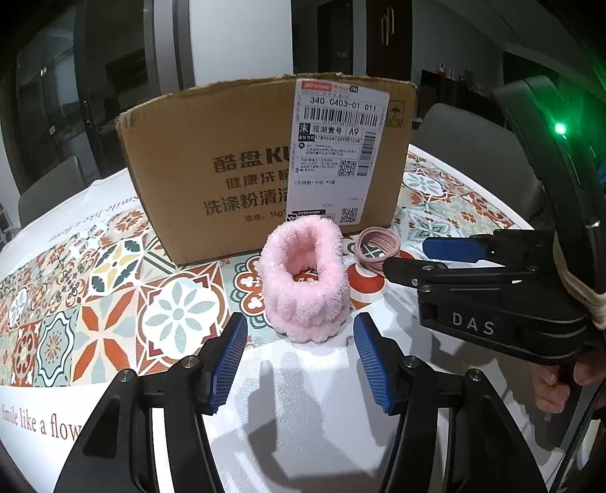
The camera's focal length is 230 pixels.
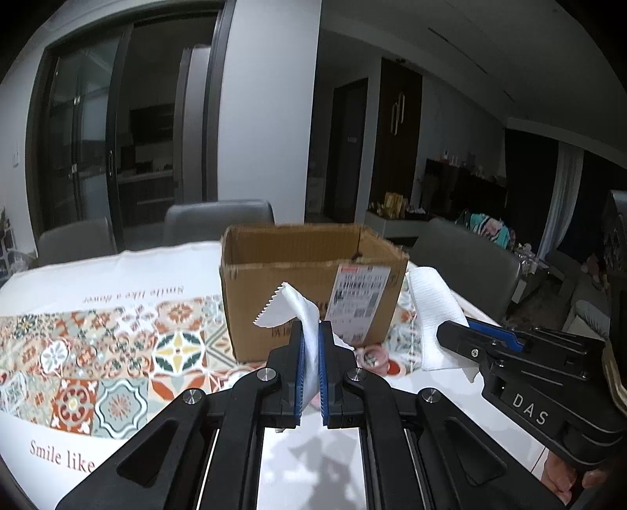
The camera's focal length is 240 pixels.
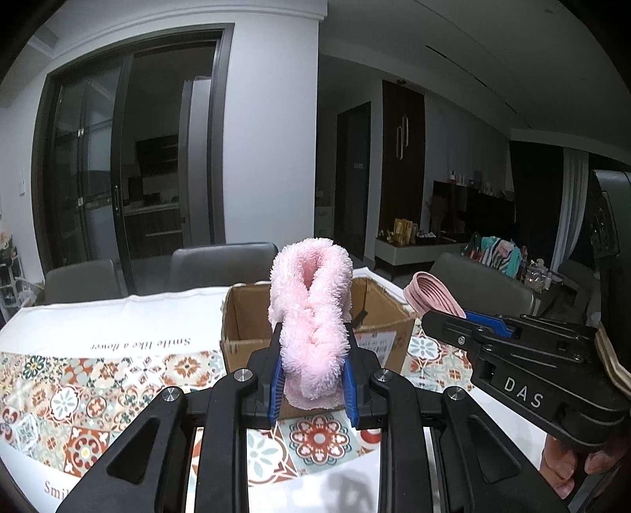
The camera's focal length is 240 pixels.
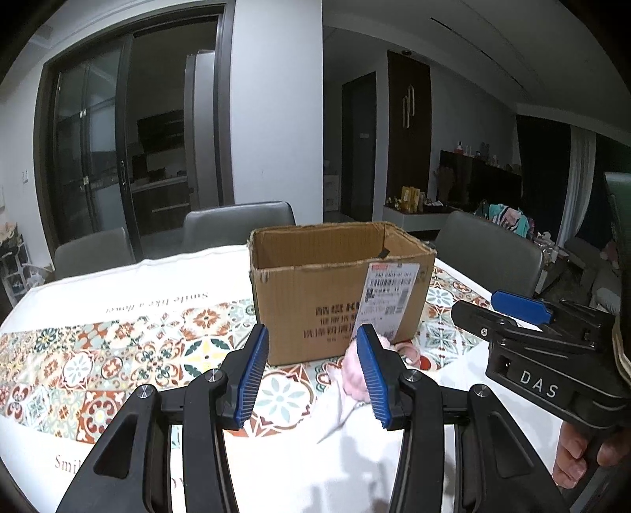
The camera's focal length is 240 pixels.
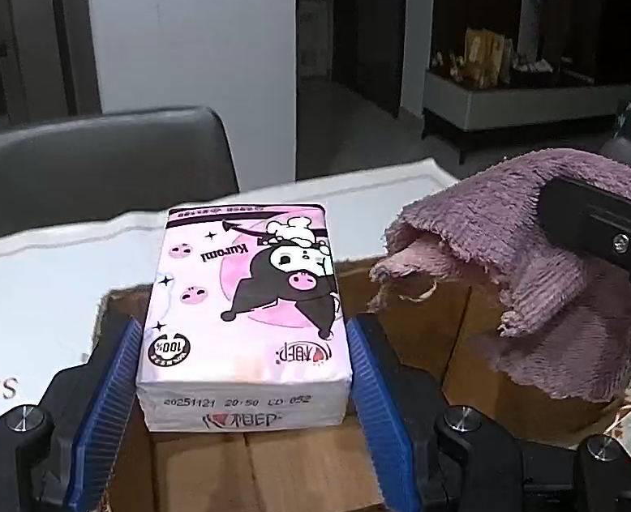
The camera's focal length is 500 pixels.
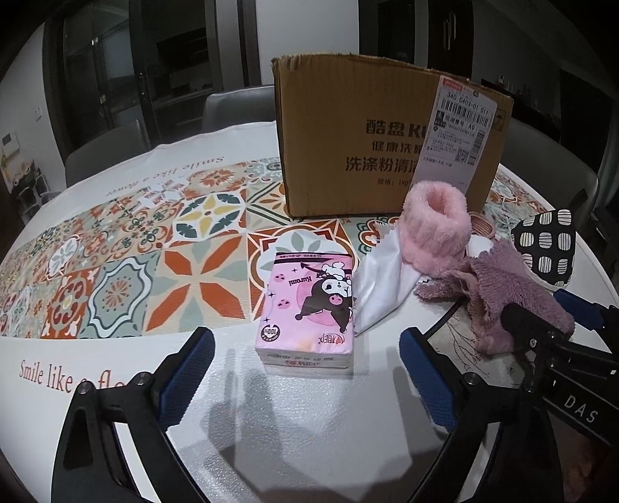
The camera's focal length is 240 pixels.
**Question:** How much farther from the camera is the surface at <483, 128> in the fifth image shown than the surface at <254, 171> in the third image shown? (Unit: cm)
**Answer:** 105.2 cm

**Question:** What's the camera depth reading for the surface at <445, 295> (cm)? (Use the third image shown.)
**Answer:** 15.8 cm

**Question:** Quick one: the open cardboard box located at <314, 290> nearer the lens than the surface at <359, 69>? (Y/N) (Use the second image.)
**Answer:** Y

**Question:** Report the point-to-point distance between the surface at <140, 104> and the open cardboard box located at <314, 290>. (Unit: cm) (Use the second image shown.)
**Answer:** 372.7 cm

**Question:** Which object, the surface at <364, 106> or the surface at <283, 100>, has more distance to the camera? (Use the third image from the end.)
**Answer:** The surface at <364, 106>

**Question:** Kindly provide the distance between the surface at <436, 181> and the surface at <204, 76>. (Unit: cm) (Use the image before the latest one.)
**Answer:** 87.8 cm

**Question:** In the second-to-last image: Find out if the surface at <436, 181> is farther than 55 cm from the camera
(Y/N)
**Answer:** Y

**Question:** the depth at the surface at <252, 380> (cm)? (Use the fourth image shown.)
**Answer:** 8.7 cm

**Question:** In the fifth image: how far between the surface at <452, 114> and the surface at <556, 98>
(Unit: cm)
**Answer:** 67.6 cm

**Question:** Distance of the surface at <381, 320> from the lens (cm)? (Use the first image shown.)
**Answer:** 16.3 cm

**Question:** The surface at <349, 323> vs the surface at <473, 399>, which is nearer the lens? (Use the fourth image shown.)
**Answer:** The surface at <473, 399>

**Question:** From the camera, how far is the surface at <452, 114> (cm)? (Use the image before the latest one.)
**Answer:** 237.2 cm

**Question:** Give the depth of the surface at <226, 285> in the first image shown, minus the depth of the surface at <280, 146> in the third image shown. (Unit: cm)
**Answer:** -115.4 cm

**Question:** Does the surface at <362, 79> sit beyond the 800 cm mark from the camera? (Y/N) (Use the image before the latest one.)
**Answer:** N

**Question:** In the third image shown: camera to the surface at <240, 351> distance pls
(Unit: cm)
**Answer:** 23.5 cm

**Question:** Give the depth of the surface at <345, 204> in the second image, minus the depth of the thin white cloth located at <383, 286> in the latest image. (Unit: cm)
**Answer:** 311.8 cm

